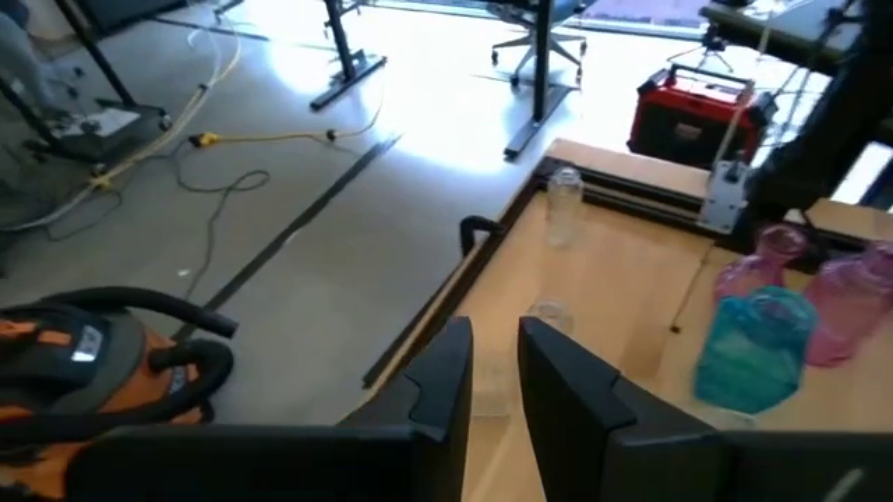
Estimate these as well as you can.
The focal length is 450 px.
With a forward move of 20 inches, do the fingertips end up short of where they'd be level with the pink vase at (847, 292)? Reply YES or NO. -> NO
Is the gripper's fingertip position short of the blue vase at (748, 370) after moving 16 inches forward? Reply YES or NO. -> NO
To sit in the horizontal centre of the image, should the blue vase at (748, 370) move right or left? -> Left
The blue vase at (748, 370) remains still. In the picture, must the pink vase at (847, 292) travel down or up to get to it? -> Down
In the frame, are the gripper jaws left or right of the pink vase at (847, 292)? -> Left
